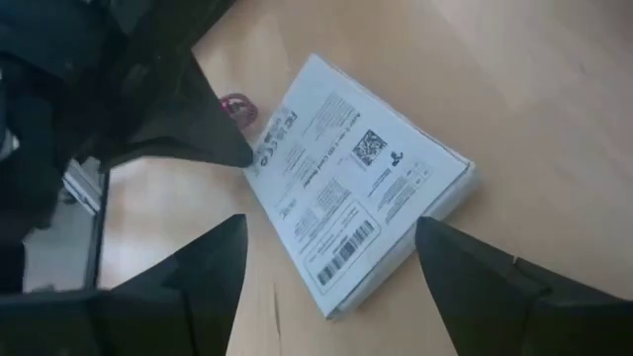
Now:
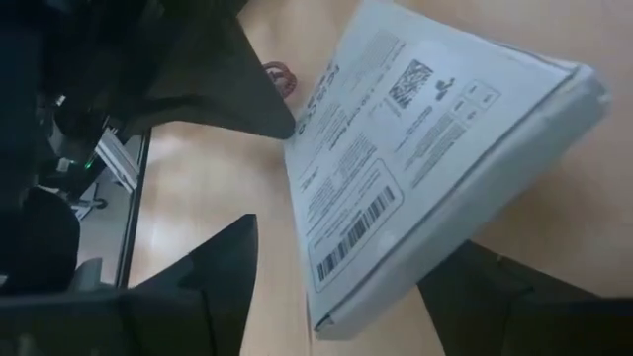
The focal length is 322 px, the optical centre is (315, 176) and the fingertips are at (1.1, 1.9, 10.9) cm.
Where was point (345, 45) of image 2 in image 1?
[298, 96]
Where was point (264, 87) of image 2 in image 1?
[229, 127]
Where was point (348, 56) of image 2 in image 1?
[305, 108]
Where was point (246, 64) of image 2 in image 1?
[215, 109]
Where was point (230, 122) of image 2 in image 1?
[196, 154]
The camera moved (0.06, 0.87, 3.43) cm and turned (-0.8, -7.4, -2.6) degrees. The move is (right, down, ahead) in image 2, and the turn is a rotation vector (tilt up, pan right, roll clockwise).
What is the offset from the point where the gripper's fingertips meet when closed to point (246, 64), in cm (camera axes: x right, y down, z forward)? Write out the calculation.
Match in image 1: (215, 109)
Lens distortion: small
Without the rotation = (215, 109) rotated by (0.8, 7.4, 2.6) degrees = (262, 103)
Shift in y = 103 - 64 = 39 px
Pixels from centre = 103 - 176 = -73 px
Depth = (focal length · move down - pixels from centre · move ahead) / shift = (322 · 0.87 - (-73) · 3.43) / 39 = (280.14 - (-250.39)) / 39 = 530.53 / 39 = 13.6 cm
Right of the camera = (x - centre x) · depth / focal length = (246 - 315) · 13.6 / 322 = -2.9 cm
Down from the camera = (y - centre y) · depth / focal length = (64 - 176) · 13.6 / 322 = -4.7 cm
Offset = (right, down, depth) - fingertips = (-2.9, -4.7, 13.6) - (1.1, 1.9, 10.9) = (-4.0, -6.6, 2.7) cm
Between the fingers? no
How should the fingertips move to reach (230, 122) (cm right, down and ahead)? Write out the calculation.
Match in image 1: (196, 154)
Lens distortion: small
Without the rotation = (196, 154) rotated by (0.8, 7.4, 2.6) degrees = (242, 146)
Shift in y = 146 - 122 = 24 px
Pixels from centre = 146 - 176 = -30 px
Depth = (focal length · move down - pixels from centre · move ahead) / shift = (322 · 0.87 - (-30) · 3.43) / 24 = (280.14 - (-102.9)) / 24 = 383.04 / 24 = 16.0 cm
Right of the camera = (x - centre x) · depth / focal length = (230 - 315) · 16.0 / 322 = -4.2 cm
Down from the camera = (y - centre y) · depth / focal length = (122 - 176) · 16.0 / 322 = -2.7 cm
Offset = (right, down, depth) - fingertips = (-4.2, -2.7, 16.0) - (1.1, 1.9, 10.9) = (-5.3, -4.6, 5.1) cm
Between the fingers? no
